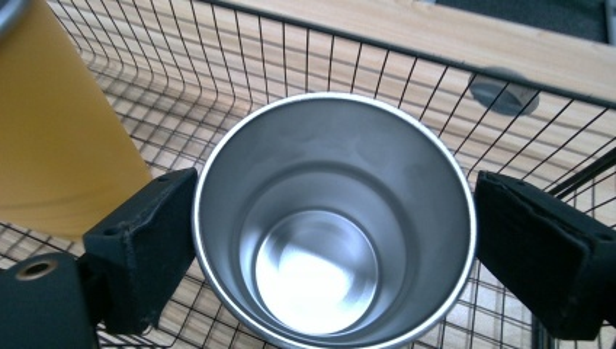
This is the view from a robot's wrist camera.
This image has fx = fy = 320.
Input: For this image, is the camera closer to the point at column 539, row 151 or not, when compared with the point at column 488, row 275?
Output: no
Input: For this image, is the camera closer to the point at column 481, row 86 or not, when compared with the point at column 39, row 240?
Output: no
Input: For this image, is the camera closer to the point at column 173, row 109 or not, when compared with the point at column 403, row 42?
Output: yes
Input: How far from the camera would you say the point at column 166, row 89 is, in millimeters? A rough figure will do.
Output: about 225mm
